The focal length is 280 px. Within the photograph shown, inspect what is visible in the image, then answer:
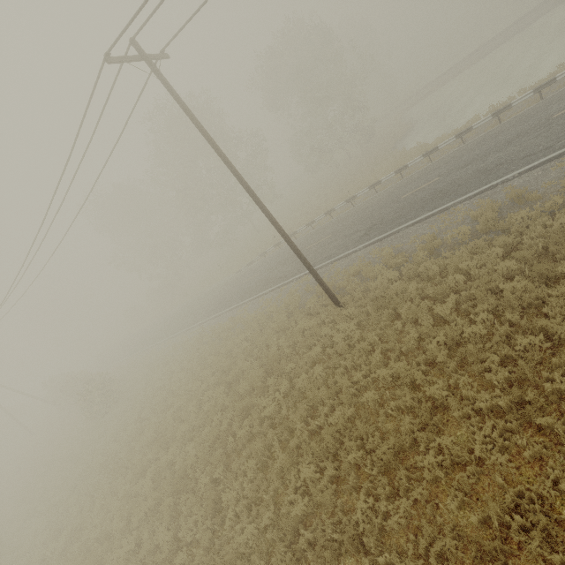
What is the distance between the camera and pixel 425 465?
6027mm

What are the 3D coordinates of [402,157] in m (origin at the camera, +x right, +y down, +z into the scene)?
(10.11, -10.56, 23.88)

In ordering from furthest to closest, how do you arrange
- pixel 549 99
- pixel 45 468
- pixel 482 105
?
pixel 482 105 → pixel 45 468 → pixel 549 99

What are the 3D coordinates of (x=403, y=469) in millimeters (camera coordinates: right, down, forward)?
(2783, 4312, 6523)

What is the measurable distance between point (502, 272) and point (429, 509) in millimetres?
7028

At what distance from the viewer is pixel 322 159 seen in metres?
34.6

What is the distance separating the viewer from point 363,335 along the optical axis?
405 inches

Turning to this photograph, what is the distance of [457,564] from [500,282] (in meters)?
7.11

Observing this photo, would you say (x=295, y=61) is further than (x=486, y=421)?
Yes

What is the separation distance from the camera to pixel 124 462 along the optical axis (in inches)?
574

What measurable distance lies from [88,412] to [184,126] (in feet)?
101

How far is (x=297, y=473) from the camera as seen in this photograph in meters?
8.35

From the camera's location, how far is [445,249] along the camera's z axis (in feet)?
38.3

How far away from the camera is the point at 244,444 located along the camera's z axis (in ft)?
34.6

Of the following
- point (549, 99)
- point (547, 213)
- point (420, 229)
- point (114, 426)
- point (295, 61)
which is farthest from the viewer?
point (295, 61)

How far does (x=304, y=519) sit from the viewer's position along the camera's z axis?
724cm

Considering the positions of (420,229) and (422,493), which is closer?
(422,493)

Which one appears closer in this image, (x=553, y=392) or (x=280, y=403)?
(x=553, y=392)

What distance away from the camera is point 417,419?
23.1 ft

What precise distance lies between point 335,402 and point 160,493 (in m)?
7.76
